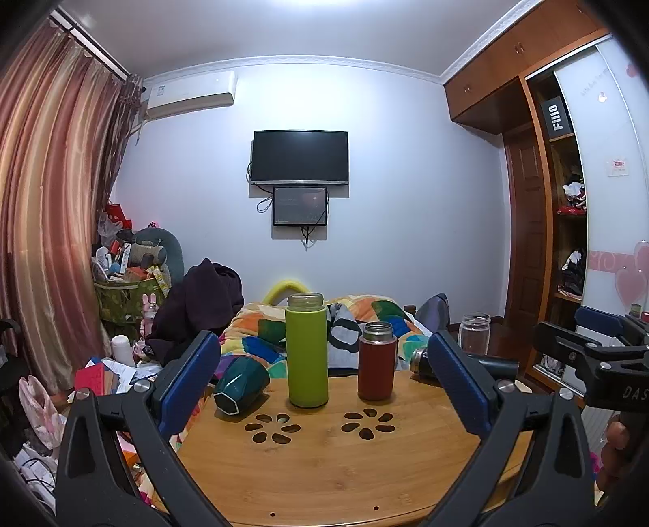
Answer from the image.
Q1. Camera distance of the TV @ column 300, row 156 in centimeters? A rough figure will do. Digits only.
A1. 176

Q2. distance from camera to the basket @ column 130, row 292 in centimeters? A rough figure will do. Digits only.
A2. 129

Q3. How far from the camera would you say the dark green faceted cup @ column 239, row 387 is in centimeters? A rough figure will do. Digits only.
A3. 31

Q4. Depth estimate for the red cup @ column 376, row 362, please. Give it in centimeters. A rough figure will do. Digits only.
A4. 36

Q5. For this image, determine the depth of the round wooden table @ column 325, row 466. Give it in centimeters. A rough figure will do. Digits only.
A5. 21

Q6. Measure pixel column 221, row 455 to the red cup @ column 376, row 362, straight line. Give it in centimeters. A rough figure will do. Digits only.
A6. 26

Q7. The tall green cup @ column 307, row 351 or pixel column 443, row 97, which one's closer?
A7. tall green cup @ column 307, row 351

